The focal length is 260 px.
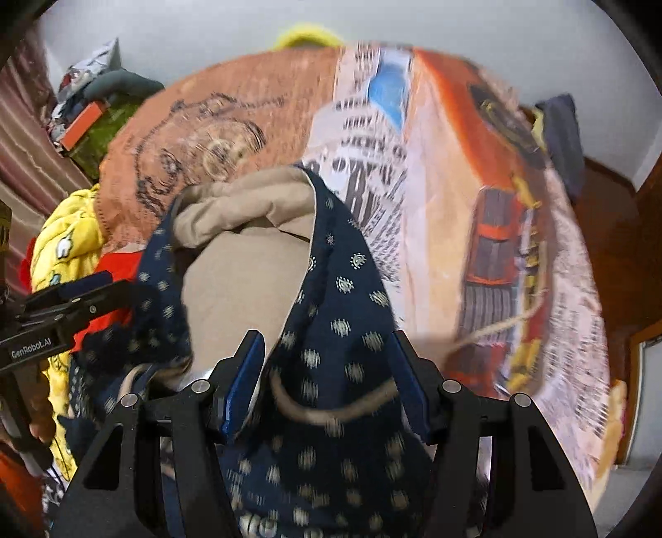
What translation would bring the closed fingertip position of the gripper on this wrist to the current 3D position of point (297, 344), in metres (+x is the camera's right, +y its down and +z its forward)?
(-0.015, 0.001, 0.004)

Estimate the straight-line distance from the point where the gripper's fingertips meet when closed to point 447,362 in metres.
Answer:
0.09

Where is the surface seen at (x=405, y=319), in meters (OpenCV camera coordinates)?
(0.056, 0.031, 0.166)

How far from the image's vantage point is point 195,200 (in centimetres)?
23.1

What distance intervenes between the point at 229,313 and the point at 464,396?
0.506ft

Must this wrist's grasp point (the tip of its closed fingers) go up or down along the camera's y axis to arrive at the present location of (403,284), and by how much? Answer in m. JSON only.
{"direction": "up", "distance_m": 0.029}

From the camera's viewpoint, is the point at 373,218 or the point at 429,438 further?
the point at 373,218

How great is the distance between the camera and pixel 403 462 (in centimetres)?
9.5

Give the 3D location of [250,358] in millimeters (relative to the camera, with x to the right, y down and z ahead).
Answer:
(-28, 32, 92)

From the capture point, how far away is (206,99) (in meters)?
0.31

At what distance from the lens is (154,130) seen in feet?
0.96

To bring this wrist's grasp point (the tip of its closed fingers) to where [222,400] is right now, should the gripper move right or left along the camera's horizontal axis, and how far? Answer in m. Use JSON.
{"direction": "left", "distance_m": 0.032}

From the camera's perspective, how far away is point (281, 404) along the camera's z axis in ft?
0.40

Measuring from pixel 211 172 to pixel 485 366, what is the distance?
38.4 cm

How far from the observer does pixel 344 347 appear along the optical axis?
0.13 meters

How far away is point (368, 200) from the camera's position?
8.46 inches

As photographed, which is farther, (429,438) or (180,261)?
(180,261)

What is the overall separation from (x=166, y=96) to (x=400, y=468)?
22.50 inches

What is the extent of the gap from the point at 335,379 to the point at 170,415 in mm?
82

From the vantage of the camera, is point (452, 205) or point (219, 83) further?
point (219, 83)

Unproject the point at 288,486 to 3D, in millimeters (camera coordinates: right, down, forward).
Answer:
(-19, 118, 105)

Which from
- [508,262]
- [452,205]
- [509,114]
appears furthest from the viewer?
[509,114]

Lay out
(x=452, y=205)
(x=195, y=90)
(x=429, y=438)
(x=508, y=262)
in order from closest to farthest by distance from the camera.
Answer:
(x=429, y=438), (x=508, y=262), (x=452, y=205), (x=195, y=90)

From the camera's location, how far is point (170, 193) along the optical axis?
0.32m

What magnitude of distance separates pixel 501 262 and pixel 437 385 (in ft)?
0.57

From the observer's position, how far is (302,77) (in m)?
0.30

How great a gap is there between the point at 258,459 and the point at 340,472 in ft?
0.16
